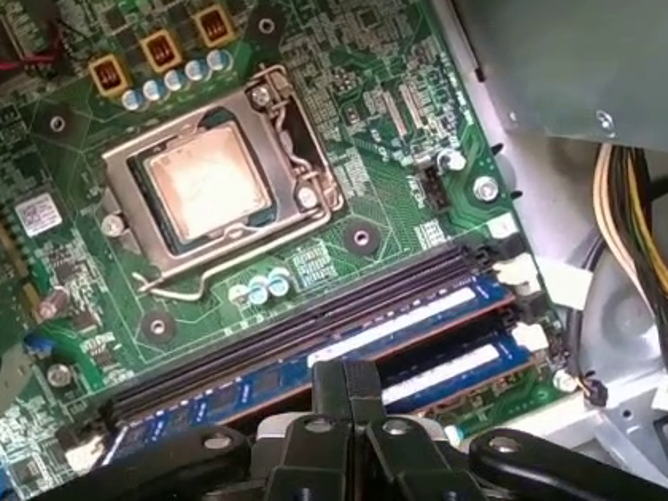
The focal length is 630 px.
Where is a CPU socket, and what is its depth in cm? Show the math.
Pixel: (225, 183)
Opposite edges: (128, 237), (317, 138)
Size in pixels = √((317 - 128)² + (237 - 138)²) = 213 px
Real size ≈ 6.9 cm
Depth = focal length · real size / size in pixels = 630 · 6.9 / 213 = 20.4 cm
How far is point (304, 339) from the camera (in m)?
0.206
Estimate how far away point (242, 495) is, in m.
0.103
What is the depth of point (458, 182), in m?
0.205
